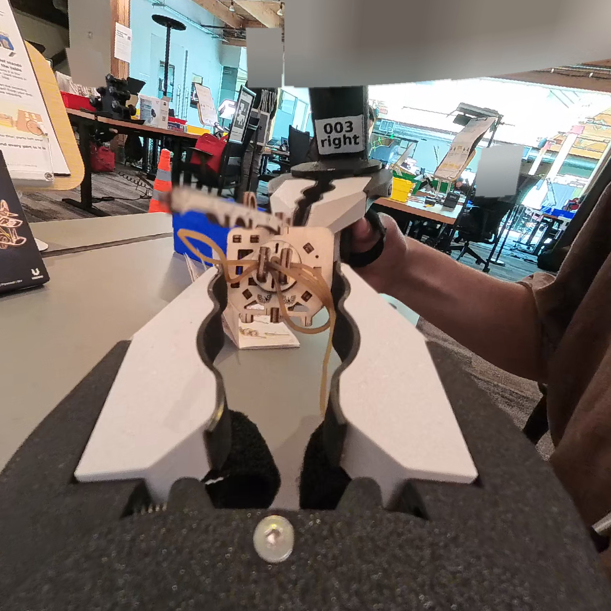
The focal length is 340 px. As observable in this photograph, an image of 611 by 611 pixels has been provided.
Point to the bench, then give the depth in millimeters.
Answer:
[7, 358], 319 millimeters

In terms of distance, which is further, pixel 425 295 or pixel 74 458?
pixel 425 295

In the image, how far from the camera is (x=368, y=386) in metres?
0.082

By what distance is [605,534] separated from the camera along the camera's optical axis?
20.4 cm

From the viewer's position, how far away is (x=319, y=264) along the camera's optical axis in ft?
0.436

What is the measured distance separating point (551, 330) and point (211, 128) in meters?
4.496

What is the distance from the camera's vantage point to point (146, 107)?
2.683 metres

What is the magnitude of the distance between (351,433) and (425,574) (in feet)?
0.086

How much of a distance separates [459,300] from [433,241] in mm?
3110

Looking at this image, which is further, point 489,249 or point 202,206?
point 489,249

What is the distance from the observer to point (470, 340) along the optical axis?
1.318 feet

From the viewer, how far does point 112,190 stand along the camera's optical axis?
11.746ft

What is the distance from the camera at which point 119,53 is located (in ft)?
15.354

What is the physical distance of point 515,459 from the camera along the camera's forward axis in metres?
0.069

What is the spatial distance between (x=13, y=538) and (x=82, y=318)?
433 mm

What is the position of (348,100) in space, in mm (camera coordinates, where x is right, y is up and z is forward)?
(31, 156, 260)

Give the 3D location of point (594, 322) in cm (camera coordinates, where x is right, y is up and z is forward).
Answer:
(24.0, -1.4, 30.5)

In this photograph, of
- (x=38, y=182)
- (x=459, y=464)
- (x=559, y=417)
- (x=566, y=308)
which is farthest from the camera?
(x=38, y=182)

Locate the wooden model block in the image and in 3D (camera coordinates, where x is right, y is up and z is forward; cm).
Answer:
[280, 272], at (-1.0, 1.3, 12.9)
